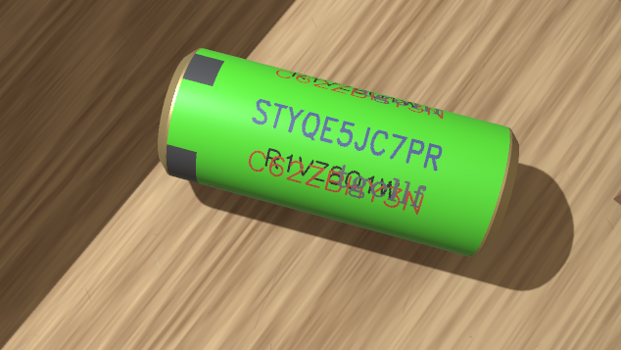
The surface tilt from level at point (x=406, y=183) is 29°.
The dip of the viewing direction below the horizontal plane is 72°.
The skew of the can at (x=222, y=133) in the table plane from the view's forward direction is 79°.
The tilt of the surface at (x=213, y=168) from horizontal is 63°.
